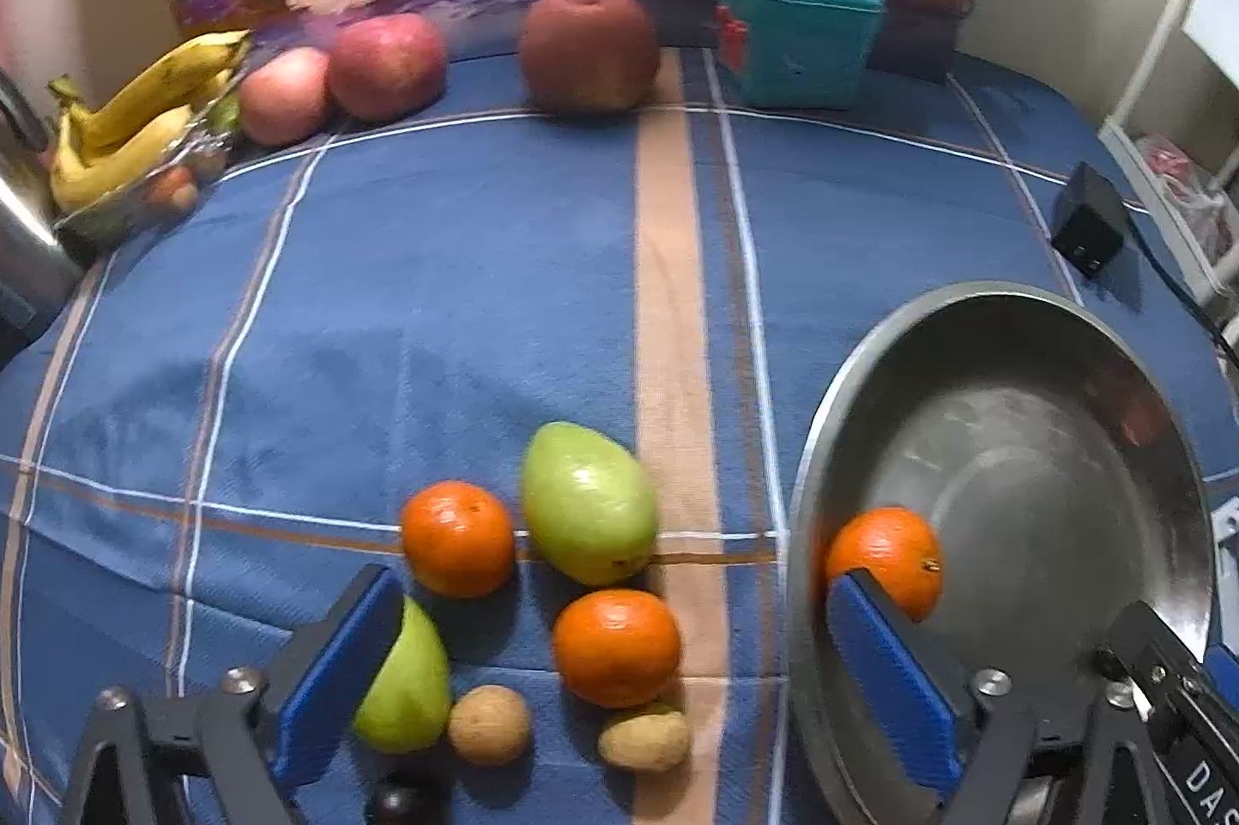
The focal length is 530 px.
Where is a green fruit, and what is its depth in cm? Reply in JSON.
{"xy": [590, 510], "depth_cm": 14.1}
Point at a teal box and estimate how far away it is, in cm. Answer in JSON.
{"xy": [795, 27], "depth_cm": 20.2}
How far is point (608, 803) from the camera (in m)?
0.134
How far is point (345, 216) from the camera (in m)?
0.234
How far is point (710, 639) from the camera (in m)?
0.154
